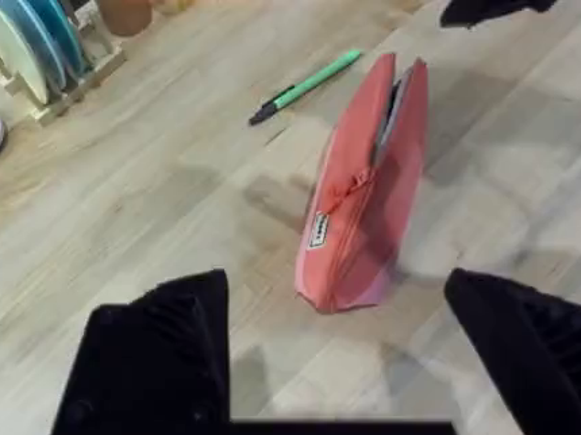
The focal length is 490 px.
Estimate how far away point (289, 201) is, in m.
0.478
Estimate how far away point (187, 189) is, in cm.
49.7
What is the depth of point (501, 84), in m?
0.499
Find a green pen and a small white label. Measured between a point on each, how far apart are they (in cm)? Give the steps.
Green pen: pixel (293, 92), depth ~ 51.4 cm
Small white label: pixel (320, 220), depth ~ 41.0 cm
Offset across the image ~ 14.0 cm
Depth offset = 51.4 - 41.0 = 10.4 cm
Total distance = sqrt(offset across the image**2 + depth offset**2) = sqrt(14.0**2 + 10.4**2) = 17.4 cm
